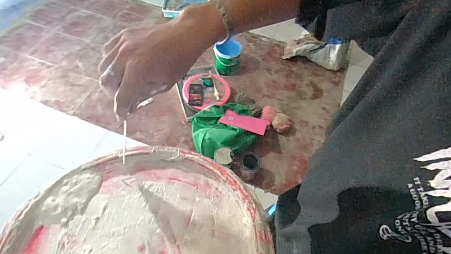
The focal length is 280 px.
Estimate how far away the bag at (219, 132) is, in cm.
162.5
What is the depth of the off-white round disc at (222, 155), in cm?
149.1
